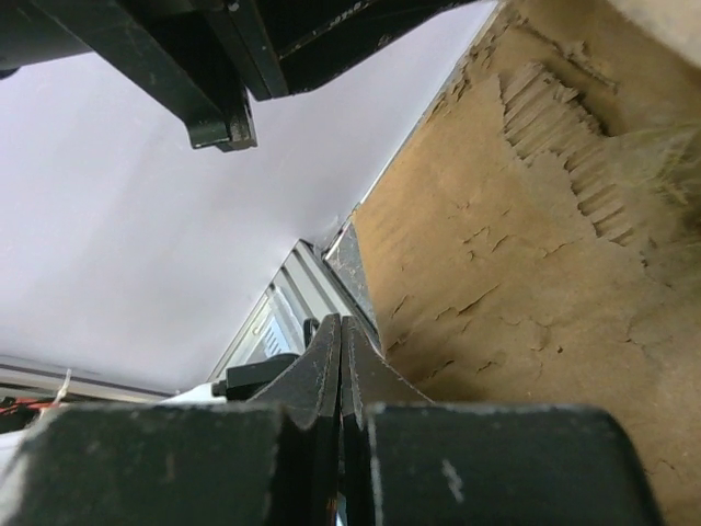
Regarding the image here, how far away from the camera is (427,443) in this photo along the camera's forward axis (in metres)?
0.032

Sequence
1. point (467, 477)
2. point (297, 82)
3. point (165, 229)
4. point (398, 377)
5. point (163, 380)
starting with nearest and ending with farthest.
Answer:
point (467, 477) → point (398, 377) → point (297, 82) → point (165, 229) → point (163, 380)

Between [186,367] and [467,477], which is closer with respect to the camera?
[467,477]

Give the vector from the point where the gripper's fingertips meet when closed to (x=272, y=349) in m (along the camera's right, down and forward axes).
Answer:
(-0.087, 0.078, 0.349)

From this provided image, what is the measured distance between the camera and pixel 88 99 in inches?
16.07

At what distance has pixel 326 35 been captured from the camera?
0.385ft

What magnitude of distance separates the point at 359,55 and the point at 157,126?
395 millimetres

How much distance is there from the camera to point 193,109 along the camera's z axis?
0.107 meters

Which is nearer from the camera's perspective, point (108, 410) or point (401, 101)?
point (108, 410)

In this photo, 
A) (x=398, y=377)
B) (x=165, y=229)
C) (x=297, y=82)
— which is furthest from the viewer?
(x=165, y=229)

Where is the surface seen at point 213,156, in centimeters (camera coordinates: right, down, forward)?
(-15.4, -12.3, 48.7)

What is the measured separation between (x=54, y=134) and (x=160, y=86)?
40.4 cm

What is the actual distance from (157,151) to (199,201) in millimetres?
73

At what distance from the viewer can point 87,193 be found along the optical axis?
449 millimetres

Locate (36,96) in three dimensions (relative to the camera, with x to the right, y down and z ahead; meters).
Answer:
(-0.287, -0.154, 0.389)

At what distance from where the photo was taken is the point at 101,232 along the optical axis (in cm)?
47.6

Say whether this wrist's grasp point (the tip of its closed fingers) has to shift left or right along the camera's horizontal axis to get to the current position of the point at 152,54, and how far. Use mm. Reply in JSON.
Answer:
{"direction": "left", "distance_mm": 38}

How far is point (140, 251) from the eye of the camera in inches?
19.93

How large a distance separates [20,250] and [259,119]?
289 millimetres

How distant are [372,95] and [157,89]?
0.470 meters

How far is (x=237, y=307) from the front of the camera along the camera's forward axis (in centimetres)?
60.3

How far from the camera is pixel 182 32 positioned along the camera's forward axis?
0.093 metres

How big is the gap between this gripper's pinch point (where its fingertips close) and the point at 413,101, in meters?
0.378

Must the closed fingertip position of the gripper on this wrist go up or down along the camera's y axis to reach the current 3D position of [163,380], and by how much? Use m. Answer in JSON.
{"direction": "down", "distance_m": 0.148}

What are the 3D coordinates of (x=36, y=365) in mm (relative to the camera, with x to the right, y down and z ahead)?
(-384, 125, 521)

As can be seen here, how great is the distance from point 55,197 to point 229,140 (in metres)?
0.423

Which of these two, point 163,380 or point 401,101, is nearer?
point 401,101
